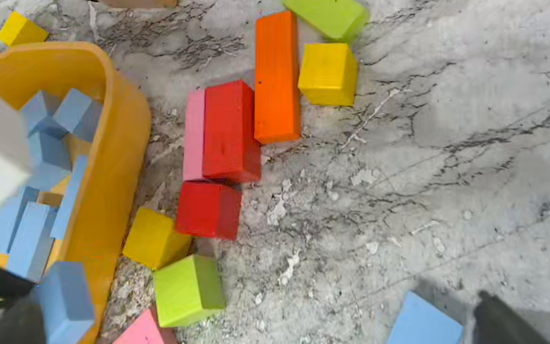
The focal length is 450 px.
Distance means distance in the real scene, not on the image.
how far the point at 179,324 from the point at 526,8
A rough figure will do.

280 mm.

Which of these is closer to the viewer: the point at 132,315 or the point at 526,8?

The point at 526,8.

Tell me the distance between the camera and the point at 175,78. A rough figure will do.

374 mm.

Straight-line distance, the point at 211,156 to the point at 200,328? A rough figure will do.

101 mm.

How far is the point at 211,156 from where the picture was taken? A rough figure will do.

304 mm.

